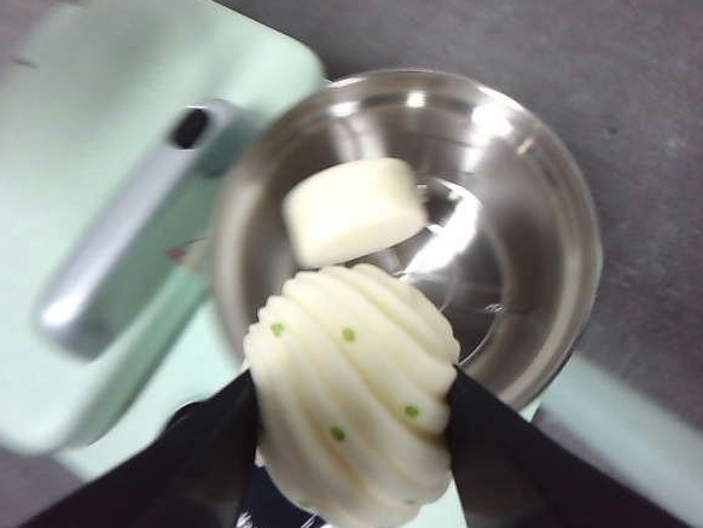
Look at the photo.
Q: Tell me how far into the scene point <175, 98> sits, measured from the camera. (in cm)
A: Approximately 30.4 cm.
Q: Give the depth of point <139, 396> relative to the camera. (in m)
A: 0.295 m from the camera.
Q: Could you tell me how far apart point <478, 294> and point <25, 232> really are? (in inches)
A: Roughly 9.3 in.
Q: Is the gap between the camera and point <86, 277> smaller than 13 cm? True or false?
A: false
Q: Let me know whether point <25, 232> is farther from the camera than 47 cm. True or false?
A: false
